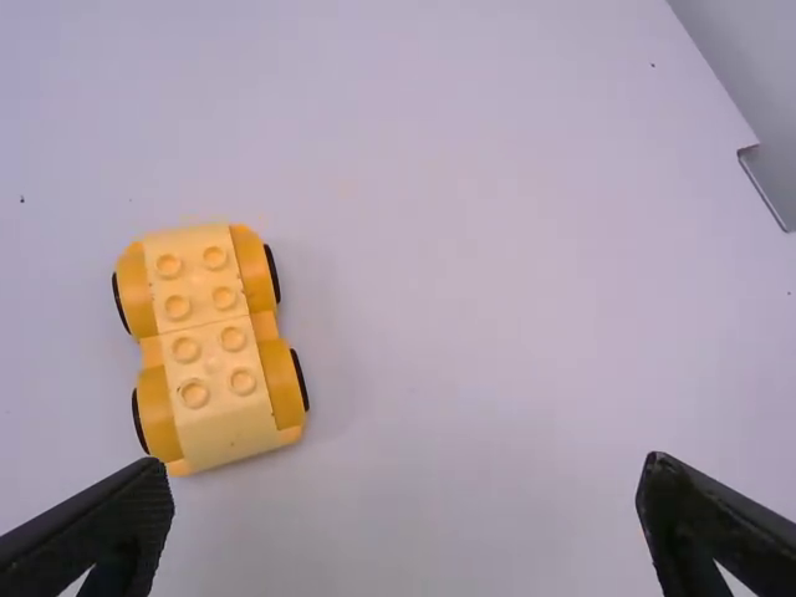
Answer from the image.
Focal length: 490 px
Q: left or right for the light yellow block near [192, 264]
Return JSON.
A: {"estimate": "left"}
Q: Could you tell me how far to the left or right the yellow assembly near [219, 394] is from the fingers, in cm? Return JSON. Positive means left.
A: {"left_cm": 6.3}
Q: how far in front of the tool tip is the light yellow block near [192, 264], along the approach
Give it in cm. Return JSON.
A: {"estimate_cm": 9.7}
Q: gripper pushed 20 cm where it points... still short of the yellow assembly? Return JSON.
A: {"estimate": false}
